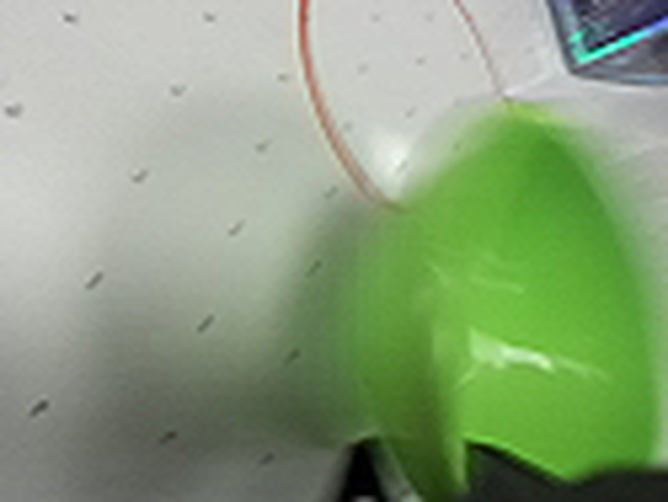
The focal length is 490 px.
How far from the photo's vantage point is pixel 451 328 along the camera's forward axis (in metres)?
0.155

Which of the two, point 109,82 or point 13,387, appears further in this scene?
point 109,82

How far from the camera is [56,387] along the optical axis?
91mm

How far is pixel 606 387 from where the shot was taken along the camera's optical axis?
0.143 meters

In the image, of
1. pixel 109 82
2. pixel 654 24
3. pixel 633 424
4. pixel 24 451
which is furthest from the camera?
pixel 654 24

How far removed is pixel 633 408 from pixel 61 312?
0.149 meters

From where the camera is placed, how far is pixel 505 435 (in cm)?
14.2

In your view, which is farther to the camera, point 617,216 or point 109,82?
point 617,216

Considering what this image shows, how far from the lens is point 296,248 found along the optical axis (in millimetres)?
134

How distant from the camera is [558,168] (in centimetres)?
13.8

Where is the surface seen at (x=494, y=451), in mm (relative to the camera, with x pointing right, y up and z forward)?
(33, -42, 101)

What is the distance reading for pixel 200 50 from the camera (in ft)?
0.411

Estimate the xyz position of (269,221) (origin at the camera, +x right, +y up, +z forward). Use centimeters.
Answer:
(-1.7, 0.8, 12.9)

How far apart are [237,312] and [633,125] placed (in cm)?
37.6

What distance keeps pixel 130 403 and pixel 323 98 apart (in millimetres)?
103

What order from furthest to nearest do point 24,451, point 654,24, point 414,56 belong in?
point 654,24
point 414,56
point 24,451

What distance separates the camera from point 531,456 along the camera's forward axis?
0.449 feet

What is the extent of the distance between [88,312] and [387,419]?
6.8 centimetres

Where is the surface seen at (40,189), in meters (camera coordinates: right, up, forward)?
(-0.058, 0.012, 0.095)

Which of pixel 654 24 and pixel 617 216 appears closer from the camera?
pixel 617 216

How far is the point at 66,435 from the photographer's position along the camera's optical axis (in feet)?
0.298

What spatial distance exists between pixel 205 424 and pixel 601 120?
0.326 metres

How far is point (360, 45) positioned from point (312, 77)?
3.1 centimetres
